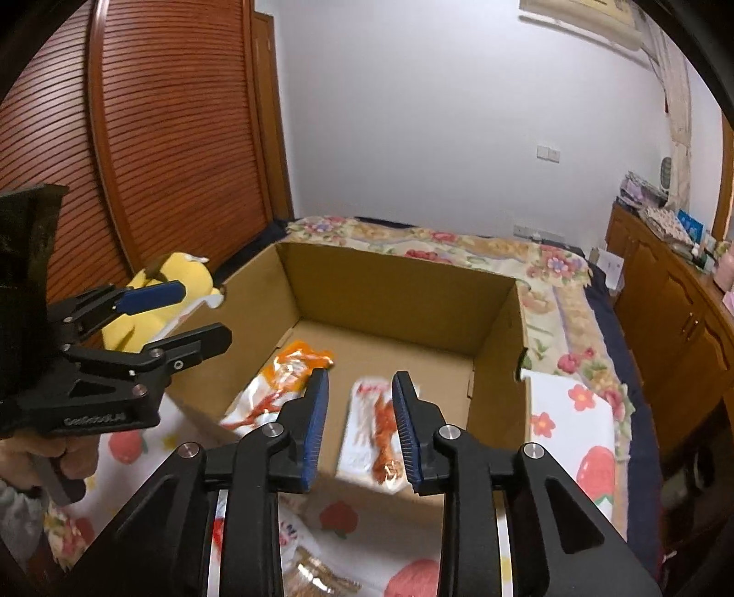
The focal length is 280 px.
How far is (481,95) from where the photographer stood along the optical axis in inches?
51.64

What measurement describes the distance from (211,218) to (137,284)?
1.372ft

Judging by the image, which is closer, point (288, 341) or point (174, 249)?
point (288, 341)

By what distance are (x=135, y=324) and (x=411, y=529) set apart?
754mm

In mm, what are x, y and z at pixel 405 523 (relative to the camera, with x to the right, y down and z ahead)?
(41, 194, 193)

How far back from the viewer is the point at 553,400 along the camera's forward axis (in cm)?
27.6

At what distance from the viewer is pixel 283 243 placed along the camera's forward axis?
1.183 feet

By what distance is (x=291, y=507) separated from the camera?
0.200 m

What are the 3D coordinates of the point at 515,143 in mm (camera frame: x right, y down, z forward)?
(1024, -1056, 1424)

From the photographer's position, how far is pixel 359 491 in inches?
5.75

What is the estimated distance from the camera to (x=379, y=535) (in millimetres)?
187

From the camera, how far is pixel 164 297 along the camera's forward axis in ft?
0.601

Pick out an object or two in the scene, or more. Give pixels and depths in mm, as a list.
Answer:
- yellow plush toy (197,278): 660 mm
- orange-topped chicken-feet snack pack (279,386): 304 mm
- floral sheet (574,423): 244 mm
- slatted wooden door (160,138): 606 mm
- open cardboard box (399,294): 337 mm
- white snack pack (379,432): 251 mm

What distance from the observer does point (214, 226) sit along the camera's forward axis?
94.9 cm

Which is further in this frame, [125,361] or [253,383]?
[253,383]

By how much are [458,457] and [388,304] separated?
11.43 inches

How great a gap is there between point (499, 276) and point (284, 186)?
208.9 cm

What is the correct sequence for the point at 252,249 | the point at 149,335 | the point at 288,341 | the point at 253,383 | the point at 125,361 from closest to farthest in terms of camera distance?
the point at 125,361
the point at 253,383
the point at 288,341
the point at 149,335
the point at 252,249
